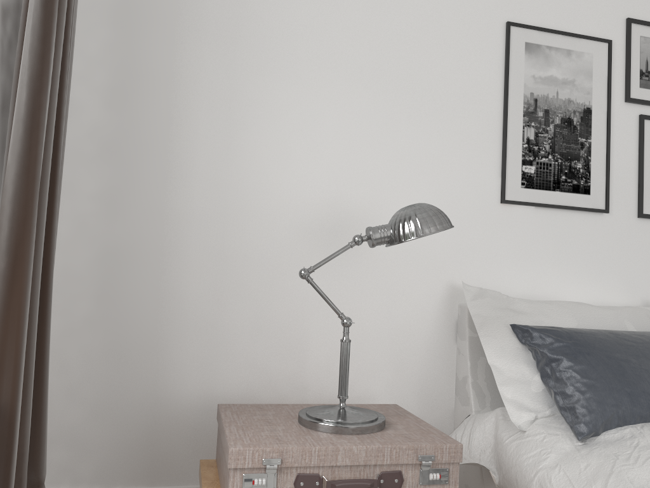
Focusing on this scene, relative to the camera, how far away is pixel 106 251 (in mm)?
2047

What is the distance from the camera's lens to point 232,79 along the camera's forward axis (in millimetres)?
2192

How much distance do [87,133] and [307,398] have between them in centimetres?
129

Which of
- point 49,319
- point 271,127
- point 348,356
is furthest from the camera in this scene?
point 271,127

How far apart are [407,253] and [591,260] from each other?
2.92 ft

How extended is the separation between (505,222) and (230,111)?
1.25m

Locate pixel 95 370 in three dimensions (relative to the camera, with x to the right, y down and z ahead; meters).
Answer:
(-0.82, 0.45, 2.02)

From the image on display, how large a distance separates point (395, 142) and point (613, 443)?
4.40ft

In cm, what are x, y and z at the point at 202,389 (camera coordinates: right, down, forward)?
(-46, 54, 210)

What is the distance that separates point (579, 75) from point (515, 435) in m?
1.66

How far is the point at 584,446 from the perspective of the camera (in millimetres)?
1682

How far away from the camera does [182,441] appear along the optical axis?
2.07 metres

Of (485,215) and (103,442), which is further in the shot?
(485,215)

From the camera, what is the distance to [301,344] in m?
2.20

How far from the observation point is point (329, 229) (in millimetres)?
2253

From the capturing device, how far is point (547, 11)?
256cm

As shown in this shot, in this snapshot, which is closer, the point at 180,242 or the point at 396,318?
the point at 180,242

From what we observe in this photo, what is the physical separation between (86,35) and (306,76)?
0.83m

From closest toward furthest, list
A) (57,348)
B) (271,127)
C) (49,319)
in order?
(49,319)
(57,348)
(271,127)

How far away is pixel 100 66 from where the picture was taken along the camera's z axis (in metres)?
2.08

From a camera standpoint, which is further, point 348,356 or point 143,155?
point 143,155

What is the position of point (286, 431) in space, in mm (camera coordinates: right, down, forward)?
(-109, 533, 1600)

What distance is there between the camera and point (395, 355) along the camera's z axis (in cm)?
229
